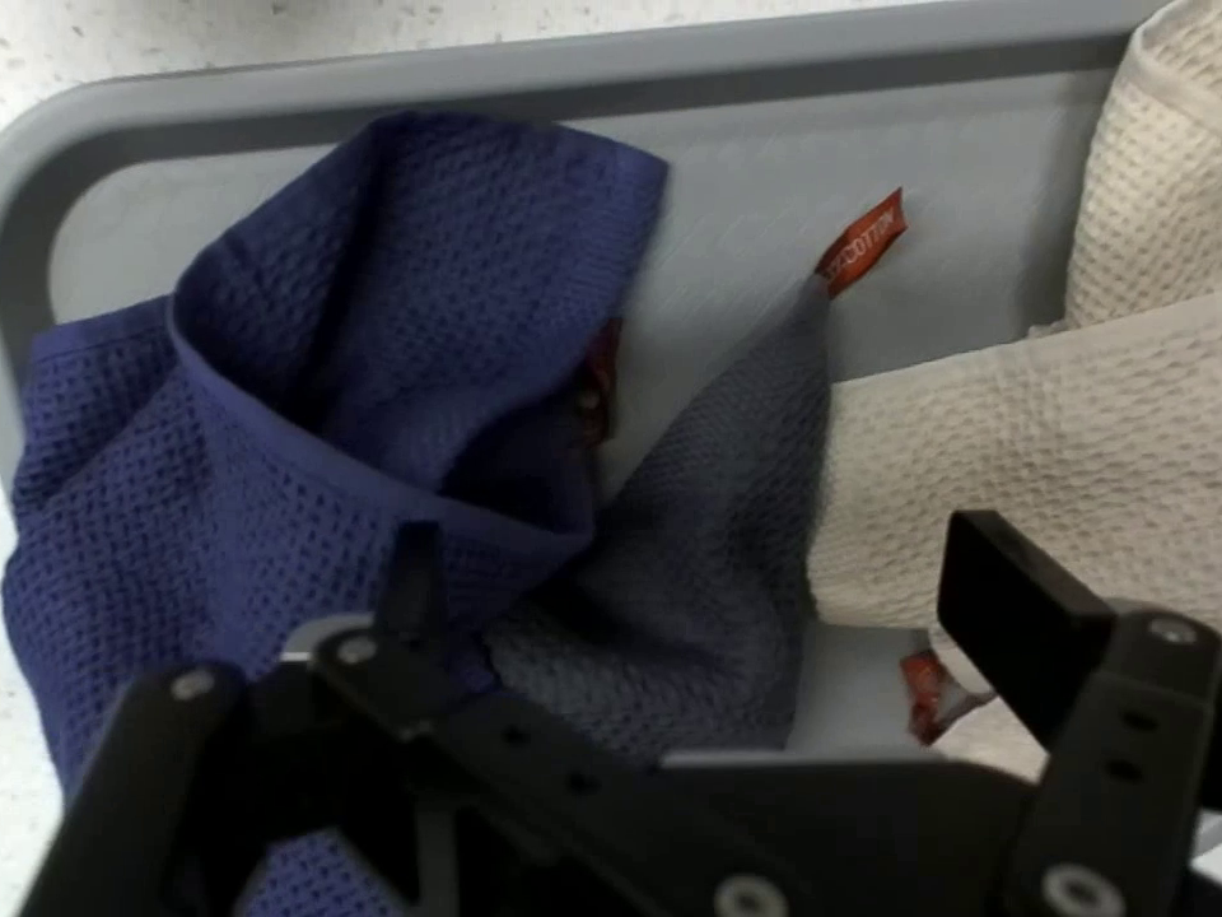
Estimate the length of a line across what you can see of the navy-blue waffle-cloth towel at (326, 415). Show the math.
Real span ≈ 17.2 cm
Edge pixels: (18, 537), (621, 300)
Span in the image = sqrt((621 - 18)^2 + (537 - 300)^2) = 648 px
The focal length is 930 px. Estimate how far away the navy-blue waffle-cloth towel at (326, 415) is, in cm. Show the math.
Distance = focal length * real span / span in the image = 930 * 17.2 / 648 = 24.7 cm
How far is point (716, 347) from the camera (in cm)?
27.7
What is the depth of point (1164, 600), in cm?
25.6
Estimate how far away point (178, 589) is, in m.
0.245
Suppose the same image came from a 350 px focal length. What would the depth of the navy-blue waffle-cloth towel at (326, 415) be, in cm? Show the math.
Distance = focal length * real span / span in the image = 350 * 17.2 / 648 = 9.3 cm
